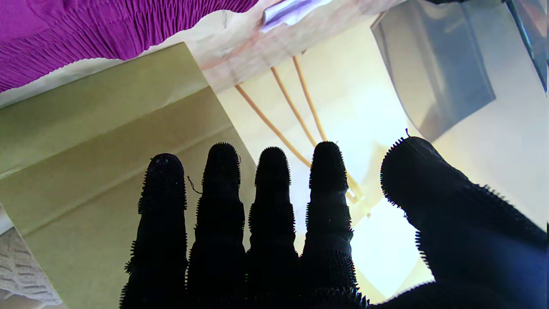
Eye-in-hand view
the point at (297, 35) vs the point at (471, 19) nearer ... The point at (297, 35)
the point at (37, 87) camera depth ... 7.8 inches
the point at (100, 49) depth value ... 7.0 inches
the point at (100, 49) ↔ the point at (297, 35) distance ... 13.9 inches
greater camera distance (the point at (496, 49), the point at (167, 98)) ... The point at (496, 49)
